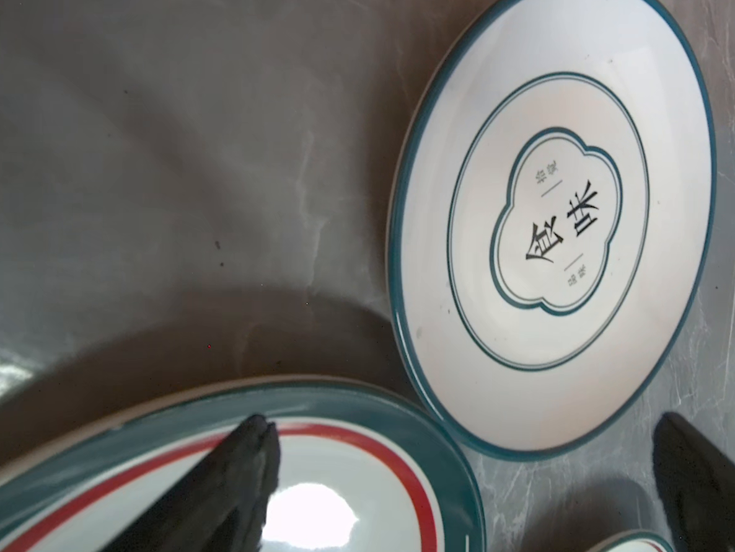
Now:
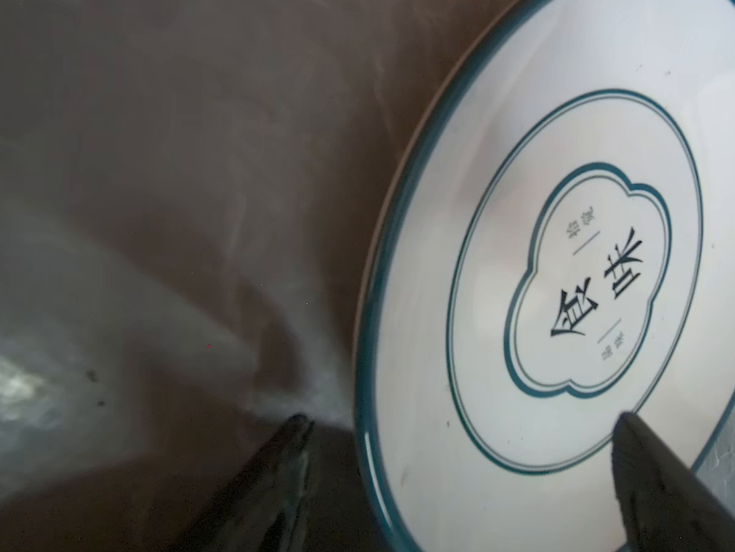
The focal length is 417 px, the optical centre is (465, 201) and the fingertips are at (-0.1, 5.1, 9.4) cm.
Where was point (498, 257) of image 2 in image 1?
[483, 192]
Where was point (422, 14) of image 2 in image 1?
[429, 15]
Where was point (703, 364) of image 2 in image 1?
[653, 301]
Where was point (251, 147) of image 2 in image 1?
[317, 100]
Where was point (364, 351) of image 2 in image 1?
[393, 248]
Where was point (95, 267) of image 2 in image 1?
[222, 172]
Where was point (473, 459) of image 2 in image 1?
[468, 344]
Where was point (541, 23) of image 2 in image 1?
[509, 20]
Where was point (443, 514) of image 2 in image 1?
[447, 376]
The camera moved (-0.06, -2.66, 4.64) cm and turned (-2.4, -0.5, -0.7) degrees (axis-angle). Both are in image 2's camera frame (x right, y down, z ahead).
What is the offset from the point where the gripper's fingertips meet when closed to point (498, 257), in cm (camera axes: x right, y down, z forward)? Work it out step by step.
Match in image 1: (483, 192)
Lens distortion: small
With the camera's turn undone = (483, 192) rotated by (2.4, 0.5, 0.7) degrees = (487, 175)
Shift in y = 175 − 257 = -82 px
Pixels from centre = 175 − 201 = -26 px
Depth = (focal length × move down − pixels from centre × move ahead) ÷ shift = (417 × (-2.66) − (-26) × 4.64) ÷ (-82) = (-1109.22 − (-120.64)) ÷ (-82) = -988.58 ÷ (-82) = 12.1 cm
Right of the camera = (x − centre x) × depth ÷ focal length = (498 − 465) × 12.1 ÷ 417 = 1.0 cm
Down from the camera = (y − centre y) × depth ÷ focal length = (257 − 201) × 12.1 ÷ 417 = 1.6 cm
Offset = (right, down, depth) − fingertips = (1.0, 1.6, 12.1) − (-0.1, 5.1, 9.4) = (1.1, -3.5, 2.7) cm
Would closing now pinch that exact spot? no
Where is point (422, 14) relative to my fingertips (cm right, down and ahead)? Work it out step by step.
Match in image 1: (429, 15)
Lens distortion: small, but non-square pixels can throw off triangulation
Depth by eye ≈ 10.7 cm
Right of the camera ≈ -1.1 cm
Down from the camera ≈ -4.5 cm
Offset = (right, down, depth) − fingertips = (-1.1, -4.5, 10.7) − (-0.1, 5.1, 9.4) = (-1.0, -9.6, 1.3) cm
Would closing now pinch that exact spot? no
